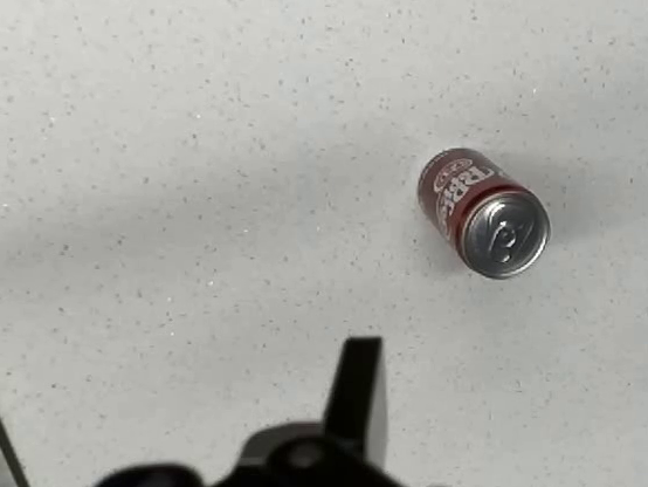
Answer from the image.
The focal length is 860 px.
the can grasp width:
5 cm.
